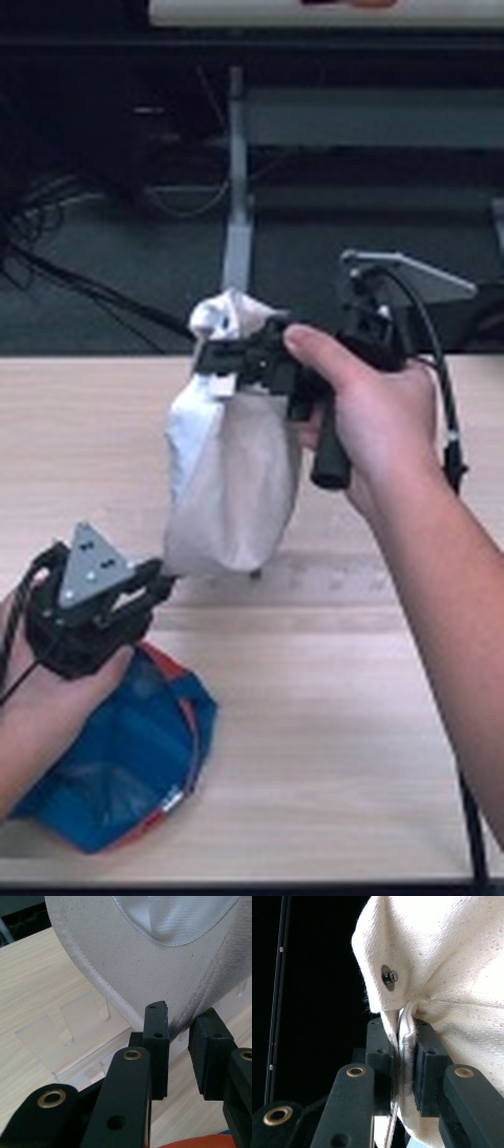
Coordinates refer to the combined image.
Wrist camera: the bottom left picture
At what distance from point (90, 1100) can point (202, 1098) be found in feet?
0.469

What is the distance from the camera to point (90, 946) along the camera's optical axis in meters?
0.170

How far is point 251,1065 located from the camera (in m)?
0.065

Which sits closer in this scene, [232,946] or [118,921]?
[232,946]

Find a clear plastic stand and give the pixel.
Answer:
[44,1041]

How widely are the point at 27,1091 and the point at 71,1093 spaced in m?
0.183

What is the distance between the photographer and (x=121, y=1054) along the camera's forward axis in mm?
76

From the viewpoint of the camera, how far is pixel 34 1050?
0.195 m

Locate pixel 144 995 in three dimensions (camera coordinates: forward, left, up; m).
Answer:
(0.160, -0.013, 0.019)

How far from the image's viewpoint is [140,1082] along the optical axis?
0.063 m

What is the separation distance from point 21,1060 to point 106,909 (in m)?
0.171

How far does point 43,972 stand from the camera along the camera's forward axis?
34.3 centimetres

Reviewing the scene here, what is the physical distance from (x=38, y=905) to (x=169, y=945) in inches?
76.72

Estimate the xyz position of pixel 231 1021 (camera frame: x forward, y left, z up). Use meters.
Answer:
(0.226, -0.111, 0.001)

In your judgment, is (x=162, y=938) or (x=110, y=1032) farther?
(x=110, y=1032)

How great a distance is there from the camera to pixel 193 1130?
0.171 m

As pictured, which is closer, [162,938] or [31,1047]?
[162,938]

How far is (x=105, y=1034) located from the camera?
22.9 cm
